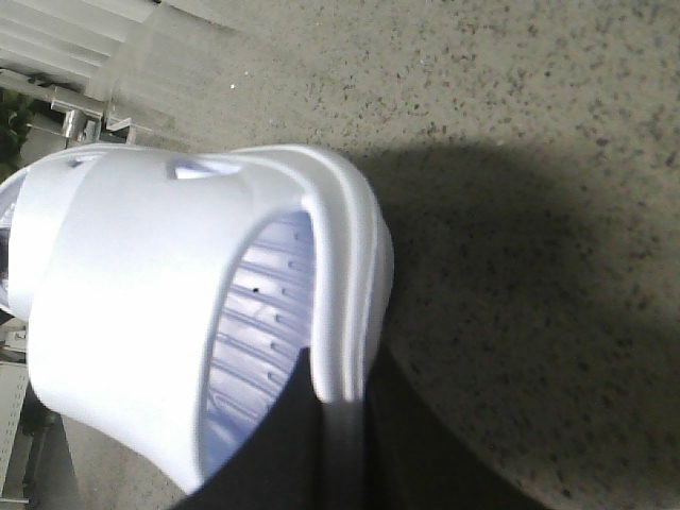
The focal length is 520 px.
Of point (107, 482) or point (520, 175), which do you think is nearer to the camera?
point (520, 175)

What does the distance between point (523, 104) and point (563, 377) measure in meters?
0.09

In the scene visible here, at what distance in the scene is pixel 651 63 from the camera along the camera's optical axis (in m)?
0.15

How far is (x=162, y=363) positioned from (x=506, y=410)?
4.03 inches

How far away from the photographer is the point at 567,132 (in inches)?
6.50

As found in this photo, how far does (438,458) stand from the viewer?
0.07m

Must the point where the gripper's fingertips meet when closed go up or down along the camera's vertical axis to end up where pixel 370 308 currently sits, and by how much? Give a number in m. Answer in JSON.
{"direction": "up", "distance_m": 0.020}

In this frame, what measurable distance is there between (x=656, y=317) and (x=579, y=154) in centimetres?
5.4

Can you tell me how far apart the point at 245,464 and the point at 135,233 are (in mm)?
85

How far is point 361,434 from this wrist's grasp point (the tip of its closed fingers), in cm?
3.3

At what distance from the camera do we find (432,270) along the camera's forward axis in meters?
0.20

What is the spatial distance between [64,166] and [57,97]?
90.8 cm

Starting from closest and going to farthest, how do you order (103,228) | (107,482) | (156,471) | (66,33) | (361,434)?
1. (361,434)
2. (103,228)
3. (156,471)
4. (107,482)
5. (66,33)

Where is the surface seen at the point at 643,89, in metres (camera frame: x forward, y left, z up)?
(0.148, -0.085, 0.044)

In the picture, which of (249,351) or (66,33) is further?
(66,33)

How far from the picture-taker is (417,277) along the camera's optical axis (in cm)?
20.5

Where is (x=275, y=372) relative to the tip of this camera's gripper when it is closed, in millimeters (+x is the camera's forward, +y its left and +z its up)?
(26, 20, -4)

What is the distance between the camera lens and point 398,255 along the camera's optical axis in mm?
217

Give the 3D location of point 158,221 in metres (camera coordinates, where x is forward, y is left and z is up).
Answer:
(0.136, 0.048, 0.006)

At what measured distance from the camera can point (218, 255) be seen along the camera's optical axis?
0.12 meters

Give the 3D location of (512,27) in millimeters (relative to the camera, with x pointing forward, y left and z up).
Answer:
(194, -62, 80)

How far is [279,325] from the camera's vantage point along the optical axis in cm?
14.5

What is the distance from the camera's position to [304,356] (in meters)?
0.10

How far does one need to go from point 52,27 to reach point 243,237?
1175 millimetres

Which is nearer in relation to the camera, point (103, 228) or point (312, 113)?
point (103, 228)

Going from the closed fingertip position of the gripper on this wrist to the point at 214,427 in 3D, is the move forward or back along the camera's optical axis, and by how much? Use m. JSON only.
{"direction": "forward", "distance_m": 0.027}

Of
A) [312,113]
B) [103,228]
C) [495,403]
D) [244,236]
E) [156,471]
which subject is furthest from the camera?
[156,471]
